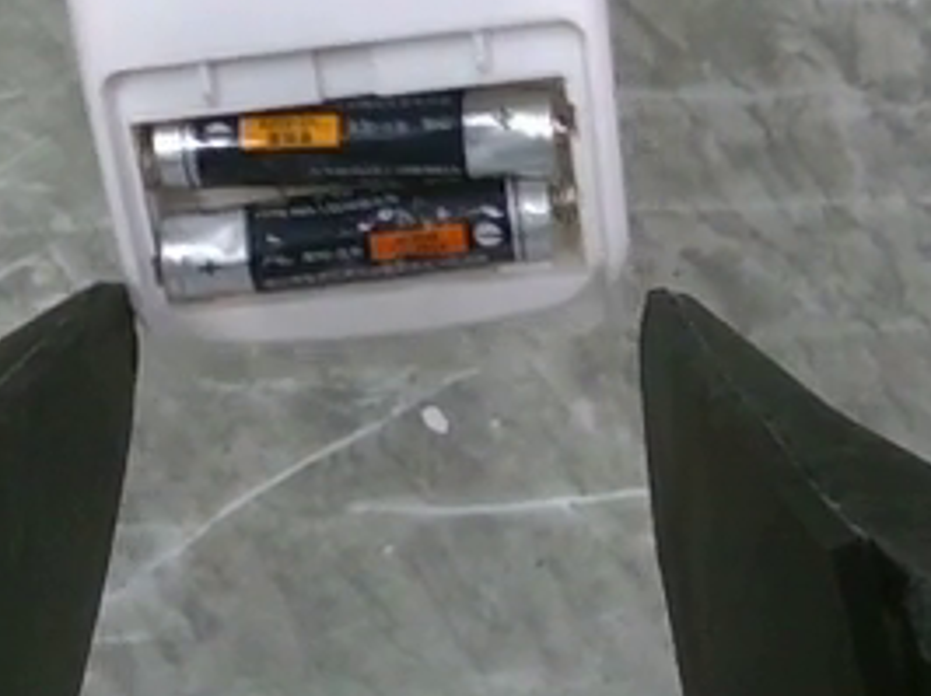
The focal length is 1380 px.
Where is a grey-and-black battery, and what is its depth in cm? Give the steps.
Position in the image: (495, 222)
Endpoints: (160, 260), (567, 212)
Size in the image = √((567 - 160)² + (260 - 212)²) = 410 px
Physical size ≈ 4.2 cm
Depth = focal length · physical size / size in the image = 1380 · 4.2 / 410 = 14.1 cm
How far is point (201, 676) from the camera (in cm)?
36.6
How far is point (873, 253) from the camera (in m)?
0.352
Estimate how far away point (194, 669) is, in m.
0.366
